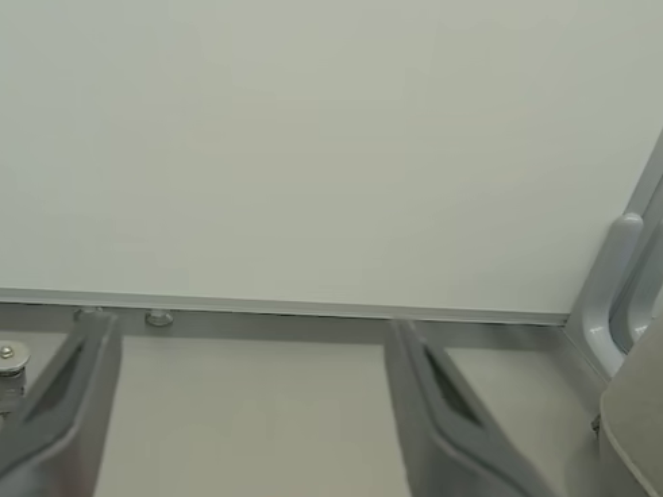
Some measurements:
Input: What distance separates the spot at <43, 243> from the camera (mm)?
Output: roughly 772 mm
Input: What distance separates the spot at <114, 29> from the camera (mm)?
Output: roughly 686 mm
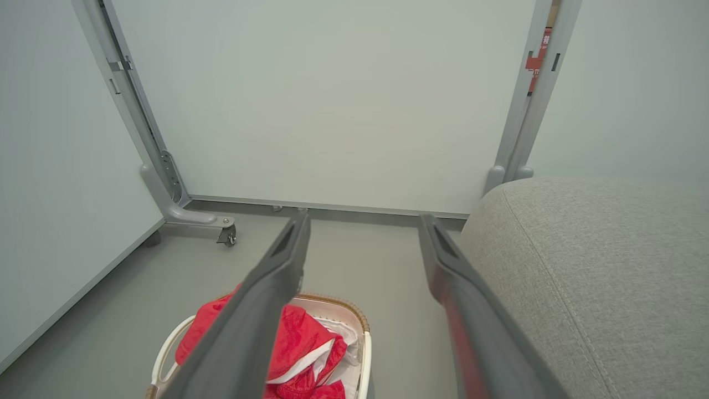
Input: What distance separates the post at <523, 110> from the camera (mm)?
Output: roughly 640 mm
Input: What distance separates the spot at <619, 165> from the camera (mm)?
Output: roughly 665 mm
